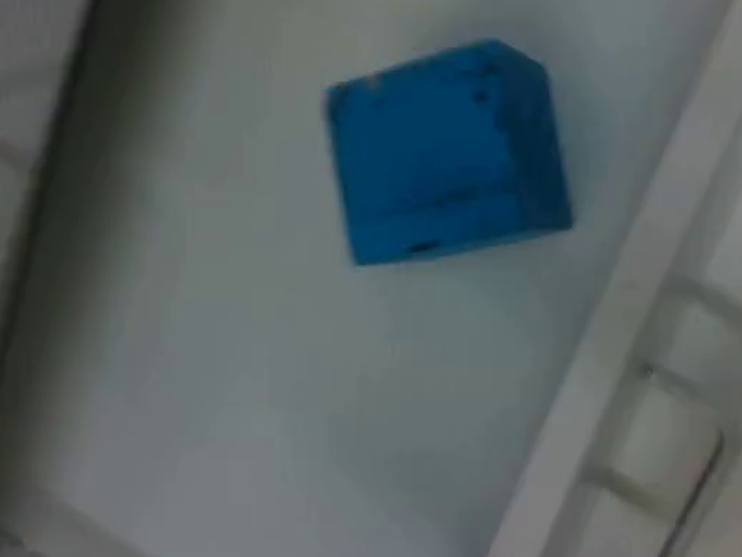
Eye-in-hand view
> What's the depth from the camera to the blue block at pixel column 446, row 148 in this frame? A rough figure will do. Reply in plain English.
From where the picture was taken, the blue block at pixel column 446, row 148 is about 0.23 metres away.
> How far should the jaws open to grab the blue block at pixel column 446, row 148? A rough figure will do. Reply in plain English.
The physical width of the blue block at pixel column 446, row 148 comes out to 0.07 metres.
